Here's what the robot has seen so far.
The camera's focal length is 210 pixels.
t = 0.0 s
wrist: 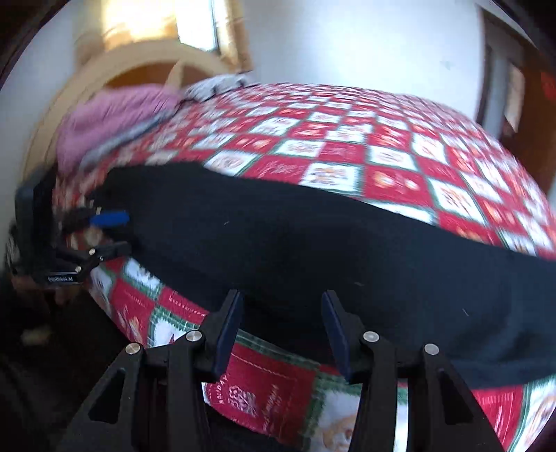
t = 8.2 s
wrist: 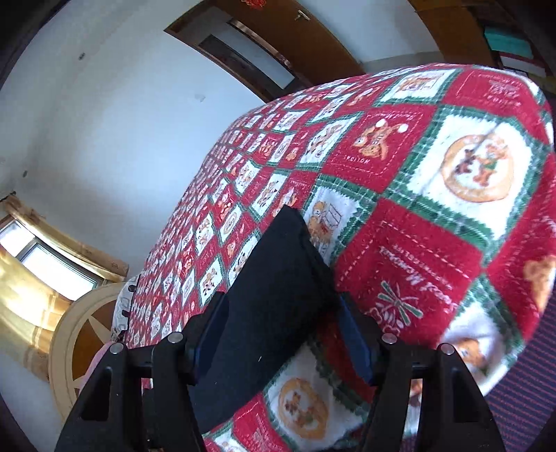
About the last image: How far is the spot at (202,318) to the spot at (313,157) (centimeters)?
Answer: The distance is about 22.9 cm.
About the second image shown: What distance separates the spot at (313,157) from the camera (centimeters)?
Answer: Its depth is about 25.2 cm.
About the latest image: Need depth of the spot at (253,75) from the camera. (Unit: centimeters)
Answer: It's 295.1 cm away.
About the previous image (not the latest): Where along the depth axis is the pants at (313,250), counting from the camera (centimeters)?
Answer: It's 19.1 cm away.
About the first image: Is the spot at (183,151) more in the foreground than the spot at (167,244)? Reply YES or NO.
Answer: NO.
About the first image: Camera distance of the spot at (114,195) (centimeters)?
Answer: It's roughly 30.4 cm from the lens.
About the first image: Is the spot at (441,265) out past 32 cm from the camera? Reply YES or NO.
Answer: NO.
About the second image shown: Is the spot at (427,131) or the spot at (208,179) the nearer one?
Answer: The spot at (427,131) is in front.
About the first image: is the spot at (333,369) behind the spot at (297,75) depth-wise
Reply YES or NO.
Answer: NO.
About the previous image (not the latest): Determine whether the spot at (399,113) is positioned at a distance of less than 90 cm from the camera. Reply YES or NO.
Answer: YES.
